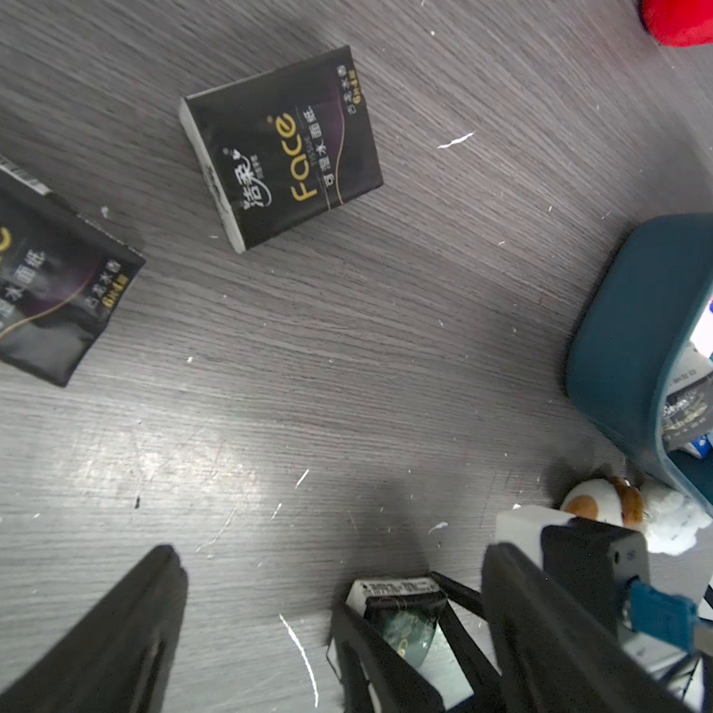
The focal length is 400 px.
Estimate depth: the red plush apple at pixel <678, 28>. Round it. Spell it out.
twenty-two centimetres

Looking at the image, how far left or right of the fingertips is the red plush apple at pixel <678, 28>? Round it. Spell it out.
right: twenty centimetres

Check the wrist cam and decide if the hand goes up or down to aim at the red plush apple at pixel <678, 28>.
up

